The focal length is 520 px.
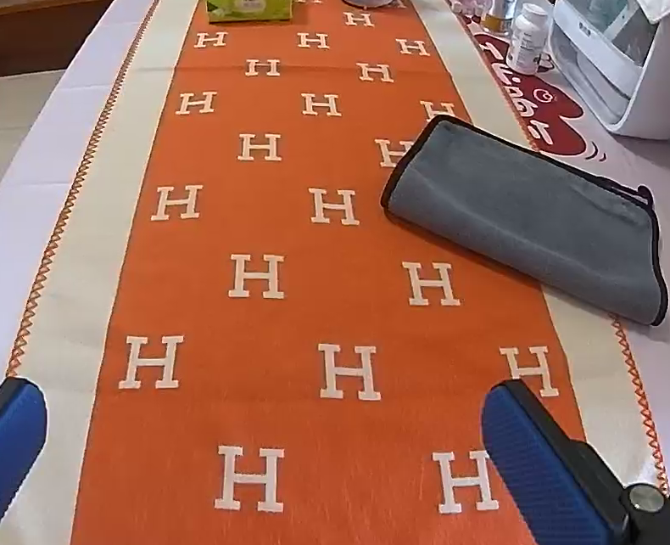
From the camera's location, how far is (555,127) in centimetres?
62.2

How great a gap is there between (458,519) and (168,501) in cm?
19.4

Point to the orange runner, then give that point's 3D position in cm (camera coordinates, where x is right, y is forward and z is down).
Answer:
[304, 306], at (-2.4, 41.9, 2.8)

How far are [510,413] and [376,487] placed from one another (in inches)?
10.07

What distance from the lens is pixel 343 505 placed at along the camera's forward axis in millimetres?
322

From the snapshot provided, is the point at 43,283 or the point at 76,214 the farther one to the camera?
the point at 76,214

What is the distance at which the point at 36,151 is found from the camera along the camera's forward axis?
514 mm

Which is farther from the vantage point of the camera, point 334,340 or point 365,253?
point 365,253

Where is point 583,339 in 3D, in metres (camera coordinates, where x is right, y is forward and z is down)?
(0.220, 0.422, 0.061)

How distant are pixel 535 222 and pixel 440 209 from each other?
0.106 metres

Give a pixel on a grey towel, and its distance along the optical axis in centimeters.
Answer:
(525, 217), 49.3 centimeters

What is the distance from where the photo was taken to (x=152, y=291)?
0.414 meters

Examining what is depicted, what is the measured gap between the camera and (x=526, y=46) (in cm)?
67.0

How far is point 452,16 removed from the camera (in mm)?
810

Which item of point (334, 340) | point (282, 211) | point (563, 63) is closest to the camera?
point (334, 340)

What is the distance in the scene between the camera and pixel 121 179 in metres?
0.494

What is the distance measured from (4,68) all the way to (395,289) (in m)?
2.299

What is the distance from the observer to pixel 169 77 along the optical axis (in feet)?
2.045

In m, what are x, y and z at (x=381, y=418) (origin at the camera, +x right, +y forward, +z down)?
(0.035, 0.365, 0.105)
